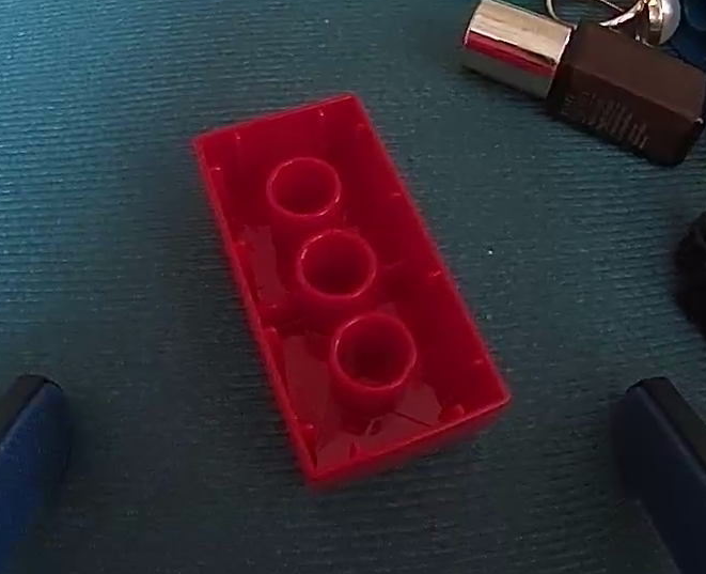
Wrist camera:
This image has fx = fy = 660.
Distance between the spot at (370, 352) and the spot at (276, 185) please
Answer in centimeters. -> Estimated: 3.2 cm.
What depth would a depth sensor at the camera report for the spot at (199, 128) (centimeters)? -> Depth: 13.7 cm.
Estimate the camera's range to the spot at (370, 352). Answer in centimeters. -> I'd say 10.2 cm.
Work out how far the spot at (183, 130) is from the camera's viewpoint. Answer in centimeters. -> Approximately 13.7 cm.
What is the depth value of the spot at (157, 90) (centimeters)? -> Somewhere near 14.2 cm.
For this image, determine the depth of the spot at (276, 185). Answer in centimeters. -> That's 11.0 cm.
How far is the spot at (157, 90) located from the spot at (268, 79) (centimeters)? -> Approximately 2.6 cm.
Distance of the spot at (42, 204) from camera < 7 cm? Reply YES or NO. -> NO
